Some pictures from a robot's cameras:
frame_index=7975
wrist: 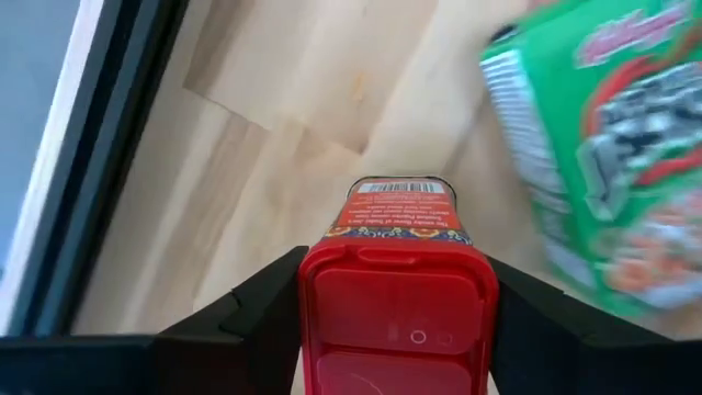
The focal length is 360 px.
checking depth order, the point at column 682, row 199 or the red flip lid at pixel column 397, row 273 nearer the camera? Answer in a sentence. Comparing the point at column 682, row 199 and the red flip lid at pixel column 397, row 273, the smaller distance from the camera belongs to the red flip lid at pixel column 397, row 273.
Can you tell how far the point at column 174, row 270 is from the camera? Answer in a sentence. The z-distance from the camera to the point at column 174, row 270 is 18.2 centimeters.
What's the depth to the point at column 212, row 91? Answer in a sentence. From where the picture was taken, the point at column 212, row 91 is about 16.0 centimeters away.
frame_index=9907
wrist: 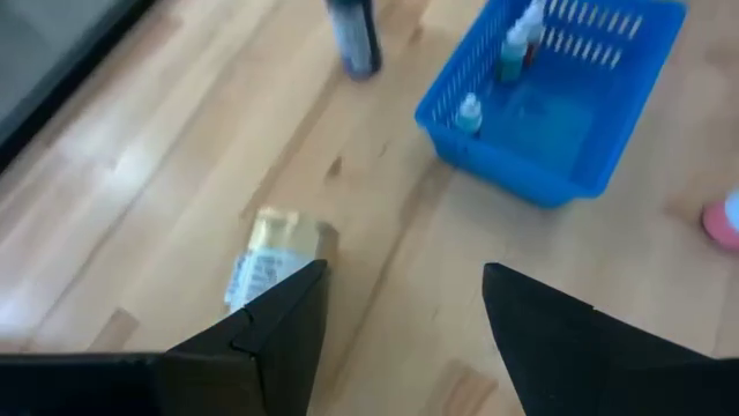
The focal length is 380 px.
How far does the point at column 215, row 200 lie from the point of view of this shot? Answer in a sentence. From the lens, the point at column 215, row 200 is about 29.1 centimeters away.
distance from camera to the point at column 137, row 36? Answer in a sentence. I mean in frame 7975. The camera sees the point at column 137, row 36 at a depth of 13.8 centimeters.
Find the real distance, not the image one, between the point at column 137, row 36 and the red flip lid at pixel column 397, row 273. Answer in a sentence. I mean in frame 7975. Going straight from the point at column 137, row 36 to the red flip lid at pixel column 397, row 273 covers 13.8 centimeters.
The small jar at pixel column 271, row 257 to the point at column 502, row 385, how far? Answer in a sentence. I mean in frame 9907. The segment joining the small jar at pixel column 271, row 257 and the point at column 502, row 385 has a length of 15.2 centimeters.
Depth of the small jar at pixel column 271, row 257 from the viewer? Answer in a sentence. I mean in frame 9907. The distance between the camera and the small jar at pixel column 271, row 257 comes out to 20.3 centimeters.
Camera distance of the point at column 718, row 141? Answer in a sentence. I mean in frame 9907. Seen from the camera, the point at column 718, row 141 lies at a depth of 25.4 centimeters.
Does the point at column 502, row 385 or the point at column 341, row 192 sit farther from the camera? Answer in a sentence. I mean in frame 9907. Comparing the point at column 502, row 385 with the point at column 341, row 192, the object at greater depth is the point at column 341, row 192.
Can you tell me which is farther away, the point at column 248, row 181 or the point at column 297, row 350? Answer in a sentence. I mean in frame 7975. When the point at column 248, row 181 and the point at column 297, row 350 are compared by camera distance, the farther is the point at column 248, row 181.
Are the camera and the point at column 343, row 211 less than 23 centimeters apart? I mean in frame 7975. yes
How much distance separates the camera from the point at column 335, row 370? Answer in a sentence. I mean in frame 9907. The point at column 335, row 370 has a depth from the camera of 23.3 centimeters.
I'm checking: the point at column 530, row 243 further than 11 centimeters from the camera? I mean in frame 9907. yes
